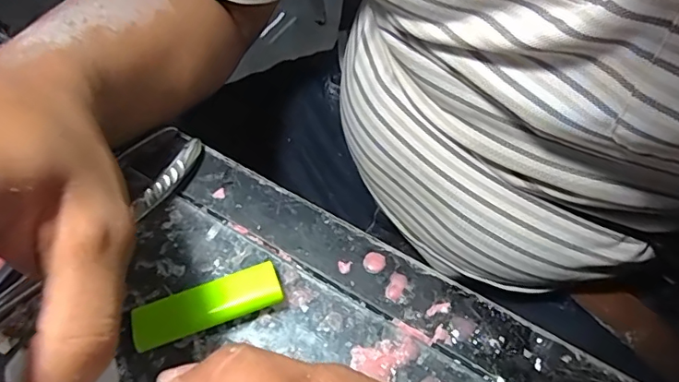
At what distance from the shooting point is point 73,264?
15.3 cm

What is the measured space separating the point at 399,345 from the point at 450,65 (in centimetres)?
17.3

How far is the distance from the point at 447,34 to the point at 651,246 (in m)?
0.213

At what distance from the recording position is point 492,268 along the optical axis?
0.382m

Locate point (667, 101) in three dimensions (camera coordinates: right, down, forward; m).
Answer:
(0.143, -0.039, 0.225)

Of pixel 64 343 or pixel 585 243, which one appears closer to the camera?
pixel 64 343

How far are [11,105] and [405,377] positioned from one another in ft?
0.603

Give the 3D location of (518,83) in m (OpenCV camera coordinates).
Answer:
(0.098, -0.059, 0.283)

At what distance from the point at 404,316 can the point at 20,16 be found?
2.159 m

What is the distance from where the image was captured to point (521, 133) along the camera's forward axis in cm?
31.4

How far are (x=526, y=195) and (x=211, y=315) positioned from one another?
0.227 meters

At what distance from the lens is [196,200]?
284mm

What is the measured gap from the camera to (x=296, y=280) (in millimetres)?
255

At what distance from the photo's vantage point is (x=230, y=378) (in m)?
0.155

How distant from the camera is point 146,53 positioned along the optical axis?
0.267 metres

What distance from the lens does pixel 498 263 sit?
0.376 meters

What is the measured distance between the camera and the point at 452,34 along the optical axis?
291mm

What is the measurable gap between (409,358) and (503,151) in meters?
0.167

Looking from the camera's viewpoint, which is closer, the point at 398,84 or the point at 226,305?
the point at 226,305

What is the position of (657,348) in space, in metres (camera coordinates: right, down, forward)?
(0.251, 0.124, 0.408)

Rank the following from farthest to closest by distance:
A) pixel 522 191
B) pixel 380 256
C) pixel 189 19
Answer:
pixel 522 191
pixel 189 19
pixel 380 256

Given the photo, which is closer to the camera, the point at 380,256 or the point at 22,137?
the point at 22,137

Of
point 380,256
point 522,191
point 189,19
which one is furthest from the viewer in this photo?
point 522,191
